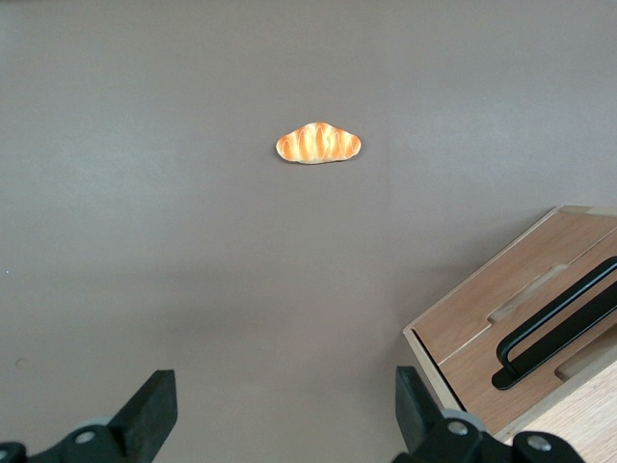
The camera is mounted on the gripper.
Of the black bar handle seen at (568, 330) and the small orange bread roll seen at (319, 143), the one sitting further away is the small orange bread roll.
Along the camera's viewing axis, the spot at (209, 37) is 605 mm out.
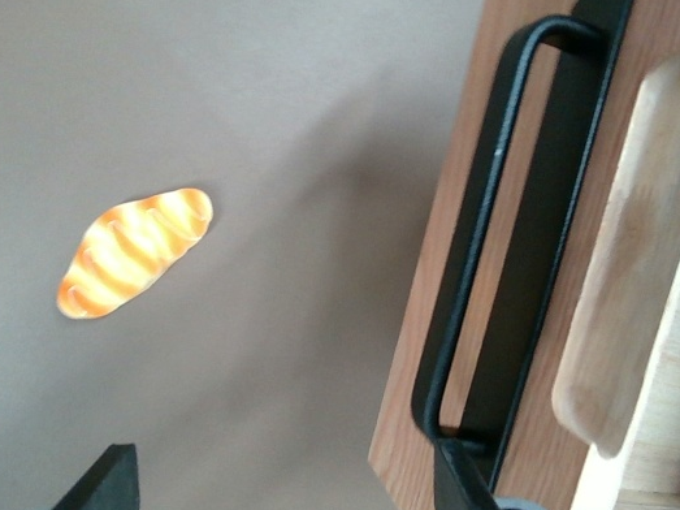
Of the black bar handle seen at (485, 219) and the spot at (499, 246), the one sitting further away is the spot at (499, 246).
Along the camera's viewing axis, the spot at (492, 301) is 216 mm out.
